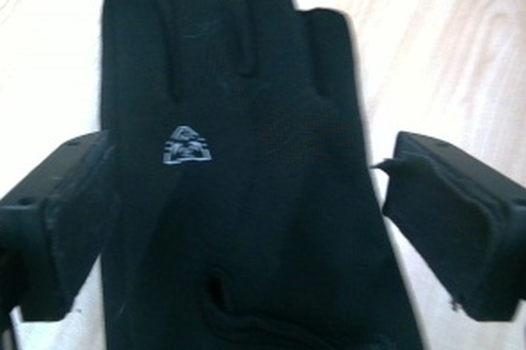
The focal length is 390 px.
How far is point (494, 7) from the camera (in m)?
0.19
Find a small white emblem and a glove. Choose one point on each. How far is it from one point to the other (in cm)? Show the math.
Small white emblem: pixel (185, 144), depth ~ 16.0 cm
Glove: pixel (253, 285), depth ~ 13.3 cm
Gap across the image ~ 5.6 cm
Depth gap = 16.0 - 13.3 = 2.7 cm
Straight-line distance = sqrt(gap across the image**2 + depth gap**2) = sqrt(5.6**2 + 2.7**2) = 6.2 cm
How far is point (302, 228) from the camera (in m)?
0.14
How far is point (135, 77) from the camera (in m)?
0.17
